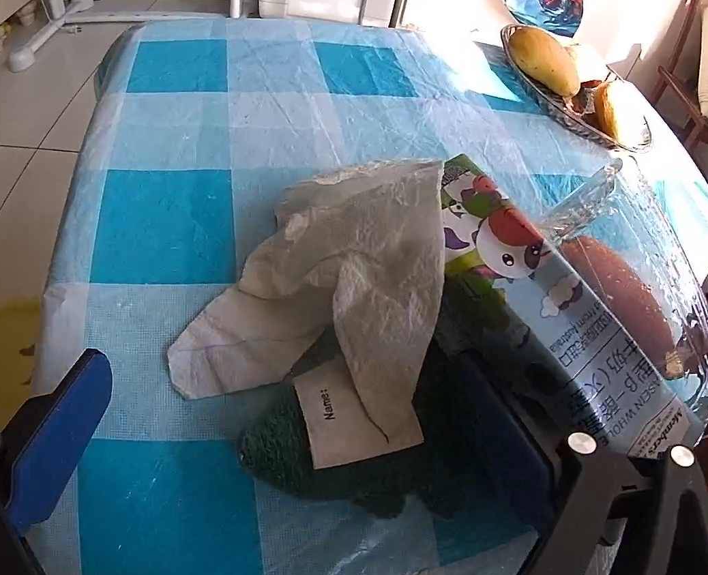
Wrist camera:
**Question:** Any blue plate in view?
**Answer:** No

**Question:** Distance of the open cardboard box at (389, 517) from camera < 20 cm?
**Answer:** No open cardboard box in view, so I can't say.

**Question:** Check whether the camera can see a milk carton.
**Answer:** Yes

